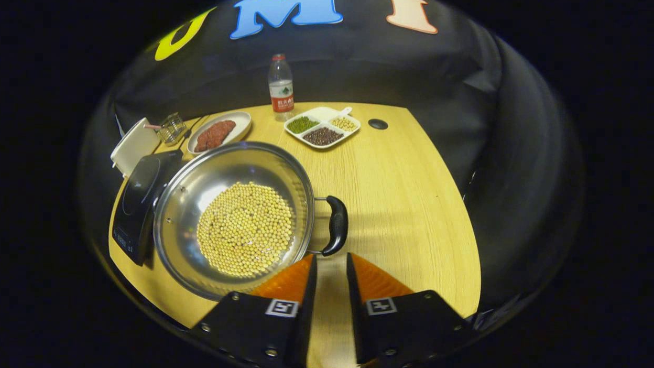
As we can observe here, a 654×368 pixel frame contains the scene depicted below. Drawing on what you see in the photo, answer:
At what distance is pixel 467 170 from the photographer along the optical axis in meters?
0.55

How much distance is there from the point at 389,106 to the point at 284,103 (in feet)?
1.17

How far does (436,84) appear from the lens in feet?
1.25

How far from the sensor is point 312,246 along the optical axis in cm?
22.3

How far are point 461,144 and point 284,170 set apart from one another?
66.4 centimetres

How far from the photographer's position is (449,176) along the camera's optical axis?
0.992ft

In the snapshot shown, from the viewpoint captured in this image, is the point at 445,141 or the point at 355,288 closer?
the point at 355,288

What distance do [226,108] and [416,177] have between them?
68.3cm

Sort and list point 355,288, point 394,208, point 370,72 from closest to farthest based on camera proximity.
point 355,288, point 394,208, point 370,72

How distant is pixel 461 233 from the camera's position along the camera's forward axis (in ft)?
0.72

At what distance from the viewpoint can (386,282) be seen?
8.7 centimetres

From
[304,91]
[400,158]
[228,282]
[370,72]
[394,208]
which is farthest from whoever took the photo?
[304,91]

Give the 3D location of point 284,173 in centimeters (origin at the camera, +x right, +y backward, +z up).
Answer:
(-6.3, -24.2, 1.7)

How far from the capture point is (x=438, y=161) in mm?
331

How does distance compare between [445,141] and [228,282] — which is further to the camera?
[445,141]

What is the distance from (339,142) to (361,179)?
4.85 inches

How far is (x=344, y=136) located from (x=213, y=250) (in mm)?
361

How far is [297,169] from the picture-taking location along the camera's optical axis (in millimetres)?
213

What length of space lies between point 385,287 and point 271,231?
18.4 cm

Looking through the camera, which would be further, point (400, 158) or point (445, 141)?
point (445, 141)

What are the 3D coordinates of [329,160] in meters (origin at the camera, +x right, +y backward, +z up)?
(0.006, -0.334, 0.054)

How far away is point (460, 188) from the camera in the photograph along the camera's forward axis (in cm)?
62.2

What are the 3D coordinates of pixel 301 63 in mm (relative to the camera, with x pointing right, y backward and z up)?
(-81, -385, 417)
